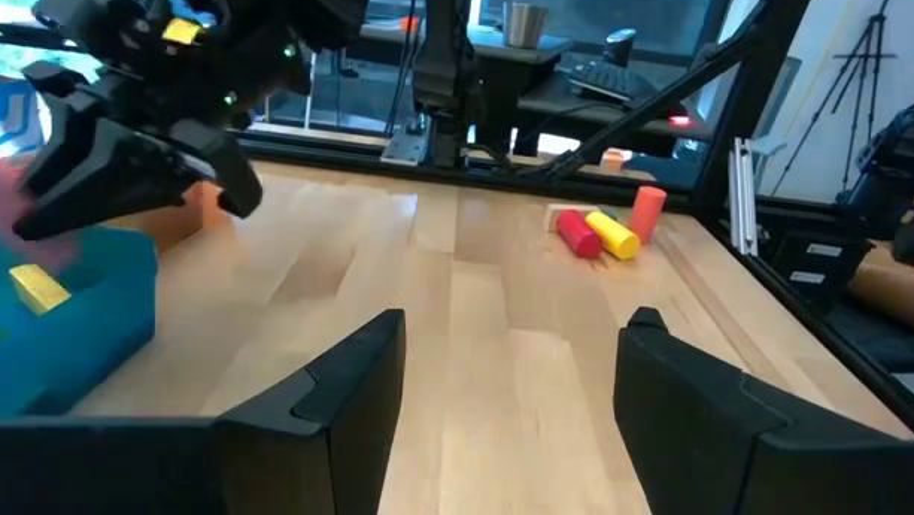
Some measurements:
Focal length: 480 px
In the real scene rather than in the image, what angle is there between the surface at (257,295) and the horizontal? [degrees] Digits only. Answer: 0
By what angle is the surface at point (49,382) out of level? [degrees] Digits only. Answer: 85
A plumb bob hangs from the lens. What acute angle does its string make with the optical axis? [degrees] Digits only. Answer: 61
